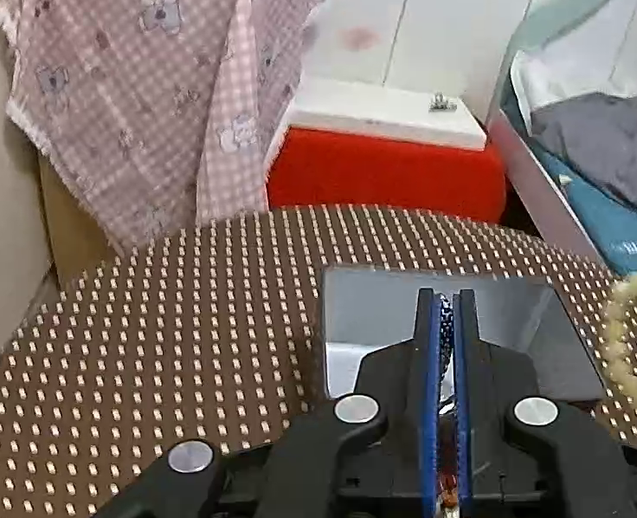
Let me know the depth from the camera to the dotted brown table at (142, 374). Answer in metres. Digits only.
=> 0.30
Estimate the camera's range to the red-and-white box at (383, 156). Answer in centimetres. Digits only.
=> 141
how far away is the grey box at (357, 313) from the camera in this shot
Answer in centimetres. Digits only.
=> 27
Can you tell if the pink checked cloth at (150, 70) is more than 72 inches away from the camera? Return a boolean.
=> False
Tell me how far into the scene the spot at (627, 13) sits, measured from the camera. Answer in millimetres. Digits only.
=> 1440
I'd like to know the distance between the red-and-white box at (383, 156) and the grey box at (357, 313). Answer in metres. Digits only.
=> 1.18
